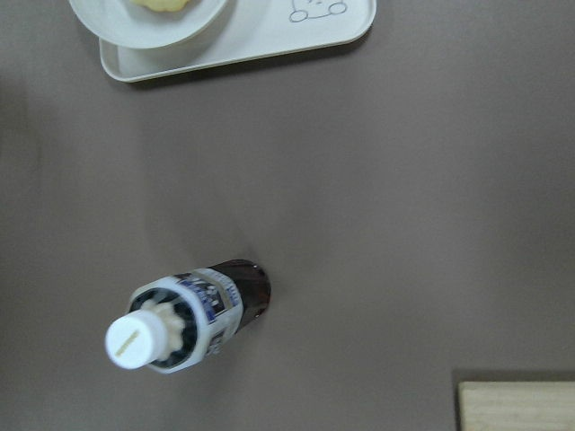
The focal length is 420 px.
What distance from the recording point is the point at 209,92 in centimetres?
44.7

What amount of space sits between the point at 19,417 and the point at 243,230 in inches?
13.27

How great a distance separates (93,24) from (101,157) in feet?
0.450

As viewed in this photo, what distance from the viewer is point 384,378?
401 mm

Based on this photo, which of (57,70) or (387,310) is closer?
(387,310)

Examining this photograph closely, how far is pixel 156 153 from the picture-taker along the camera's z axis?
45.4 centimetres

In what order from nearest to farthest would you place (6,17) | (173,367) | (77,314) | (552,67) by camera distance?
(173,367), (552,67), (77,314), (6,17)

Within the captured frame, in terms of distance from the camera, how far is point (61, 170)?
1.553ft

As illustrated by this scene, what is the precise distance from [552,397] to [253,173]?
34.3 cm

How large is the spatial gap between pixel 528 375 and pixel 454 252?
0.129m

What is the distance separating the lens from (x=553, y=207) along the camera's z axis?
1.256 ft

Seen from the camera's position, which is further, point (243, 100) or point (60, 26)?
point (60, 26)

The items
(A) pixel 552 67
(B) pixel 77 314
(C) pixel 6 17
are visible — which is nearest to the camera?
(A) pixel 552 67

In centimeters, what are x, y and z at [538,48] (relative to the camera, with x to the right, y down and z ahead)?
(23.6, -15.6, 39.1)

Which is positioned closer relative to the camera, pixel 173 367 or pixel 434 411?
pixel 173 367

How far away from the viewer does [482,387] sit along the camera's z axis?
1.240ft

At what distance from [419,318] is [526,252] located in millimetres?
116

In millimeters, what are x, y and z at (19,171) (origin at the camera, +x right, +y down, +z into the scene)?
(-314, -50, 483)

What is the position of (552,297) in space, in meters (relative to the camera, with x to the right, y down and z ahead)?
(0.241, 0.077, 0.380)

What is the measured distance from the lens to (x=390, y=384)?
40.0cm

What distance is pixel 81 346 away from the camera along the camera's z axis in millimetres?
458

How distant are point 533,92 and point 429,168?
11.7 cm

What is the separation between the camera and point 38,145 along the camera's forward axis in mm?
480
